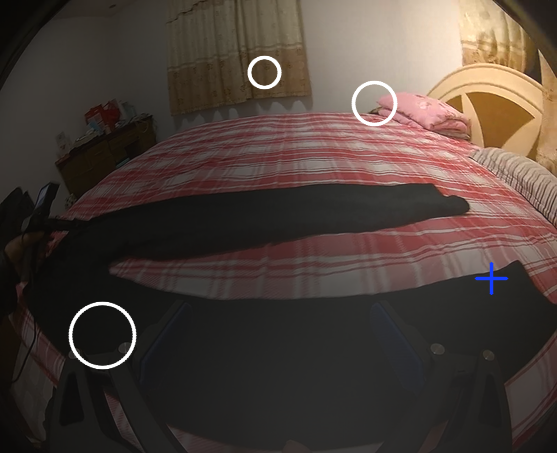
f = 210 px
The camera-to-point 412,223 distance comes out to 26.9 centimeters.
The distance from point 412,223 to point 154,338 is 32.2 centimeters.
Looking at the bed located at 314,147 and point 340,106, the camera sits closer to the bed located at 314,147.
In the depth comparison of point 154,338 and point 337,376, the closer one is point 154,338.
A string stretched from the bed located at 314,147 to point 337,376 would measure 57.0 centimeters.
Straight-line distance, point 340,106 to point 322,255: 223.8 centimeters.
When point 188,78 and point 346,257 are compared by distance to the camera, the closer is point 346,257.
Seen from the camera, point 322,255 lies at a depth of 23.5 centimeters.
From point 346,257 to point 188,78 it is 252.2 centimeters.
